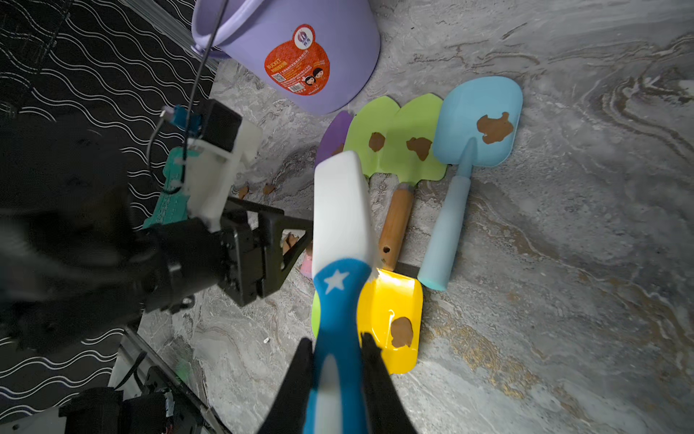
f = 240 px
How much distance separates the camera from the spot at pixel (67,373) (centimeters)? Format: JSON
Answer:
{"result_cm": 52.7}
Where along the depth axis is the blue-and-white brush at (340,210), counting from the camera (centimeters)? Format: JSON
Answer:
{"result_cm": 13.7}
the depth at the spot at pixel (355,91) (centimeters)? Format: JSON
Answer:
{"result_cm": 34.7}
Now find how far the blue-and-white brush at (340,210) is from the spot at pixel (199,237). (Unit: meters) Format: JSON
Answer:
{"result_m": 0.124}
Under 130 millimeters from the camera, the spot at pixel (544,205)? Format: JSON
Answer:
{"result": false}
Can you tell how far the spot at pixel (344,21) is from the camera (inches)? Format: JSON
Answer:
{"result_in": 10.9}
